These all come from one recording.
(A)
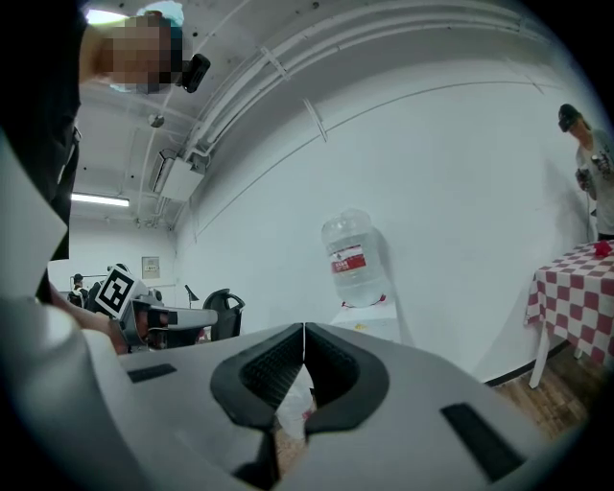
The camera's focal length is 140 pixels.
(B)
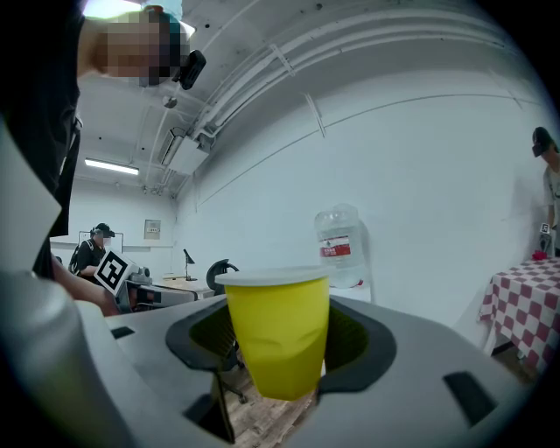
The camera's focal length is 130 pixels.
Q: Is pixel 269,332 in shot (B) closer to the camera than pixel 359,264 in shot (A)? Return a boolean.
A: true
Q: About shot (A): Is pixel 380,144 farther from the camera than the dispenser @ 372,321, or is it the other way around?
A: pixel 380,144
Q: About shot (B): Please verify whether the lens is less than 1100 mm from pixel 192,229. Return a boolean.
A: false
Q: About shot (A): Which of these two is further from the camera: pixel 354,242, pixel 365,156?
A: pixel 365,156
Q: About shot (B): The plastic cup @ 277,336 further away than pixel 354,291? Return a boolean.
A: false
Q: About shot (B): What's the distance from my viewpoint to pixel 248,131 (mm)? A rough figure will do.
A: 1571 mm
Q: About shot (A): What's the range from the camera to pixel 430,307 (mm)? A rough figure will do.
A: 609 mm
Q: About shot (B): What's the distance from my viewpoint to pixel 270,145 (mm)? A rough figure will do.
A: 1310 mm
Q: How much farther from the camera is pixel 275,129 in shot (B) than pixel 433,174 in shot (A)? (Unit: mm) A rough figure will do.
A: 679 mm
